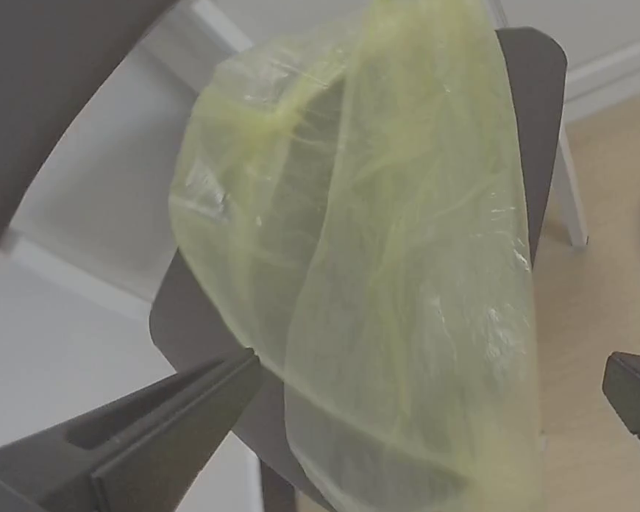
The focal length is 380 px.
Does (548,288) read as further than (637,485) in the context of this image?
Yes

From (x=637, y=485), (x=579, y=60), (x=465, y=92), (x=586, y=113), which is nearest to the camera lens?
(x=465, y=92)

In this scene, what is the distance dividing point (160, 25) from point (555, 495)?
0.871 metres

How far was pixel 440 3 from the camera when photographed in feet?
0.858

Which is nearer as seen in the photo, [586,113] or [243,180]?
[243,180]

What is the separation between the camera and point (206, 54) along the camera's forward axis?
0.504m

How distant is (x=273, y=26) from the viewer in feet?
1.548

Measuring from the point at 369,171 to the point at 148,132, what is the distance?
24.80 inches

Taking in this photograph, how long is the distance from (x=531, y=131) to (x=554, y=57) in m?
0.082

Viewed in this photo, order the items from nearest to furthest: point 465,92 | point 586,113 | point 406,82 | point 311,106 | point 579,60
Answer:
point 465,92 → point 406,82 → point 311,106 → point 579,60 → point 586,113

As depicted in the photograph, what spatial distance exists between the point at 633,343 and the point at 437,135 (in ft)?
1.657

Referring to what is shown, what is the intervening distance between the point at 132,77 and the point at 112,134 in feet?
0.408

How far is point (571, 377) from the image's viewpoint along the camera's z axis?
1.637 ft

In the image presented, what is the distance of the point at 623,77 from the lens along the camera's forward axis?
0.501m

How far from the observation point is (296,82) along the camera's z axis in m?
0.308

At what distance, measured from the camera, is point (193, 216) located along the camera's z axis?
0.231 m

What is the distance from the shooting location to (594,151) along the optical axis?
22.63 inches

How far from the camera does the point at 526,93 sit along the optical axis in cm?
23.6

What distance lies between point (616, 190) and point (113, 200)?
883 mm

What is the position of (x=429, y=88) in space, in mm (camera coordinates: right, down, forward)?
(70, -112, 232)

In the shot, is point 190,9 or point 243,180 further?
point 190,9

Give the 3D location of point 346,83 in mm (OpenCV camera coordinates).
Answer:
(17, -138, 289)

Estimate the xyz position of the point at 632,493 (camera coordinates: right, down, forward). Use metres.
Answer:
(0.397, 0.367, 0.388)
